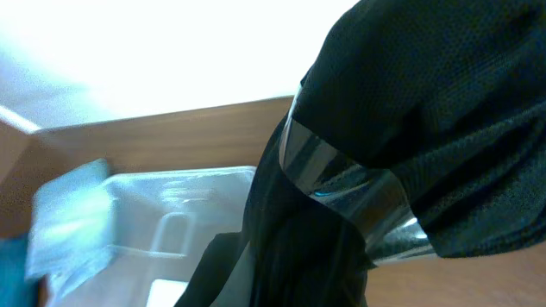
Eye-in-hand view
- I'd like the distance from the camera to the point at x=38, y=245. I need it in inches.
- 21.0 in
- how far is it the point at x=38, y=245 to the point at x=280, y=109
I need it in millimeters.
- 542 mm
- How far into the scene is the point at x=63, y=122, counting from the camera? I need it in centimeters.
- 84.1 cm
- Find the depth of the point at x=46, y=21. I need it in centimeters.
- 51.0 cm
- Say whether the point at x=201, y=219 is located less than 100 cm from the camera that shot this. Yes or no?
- yes
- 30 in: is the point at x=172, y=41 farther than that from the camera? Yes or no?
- no
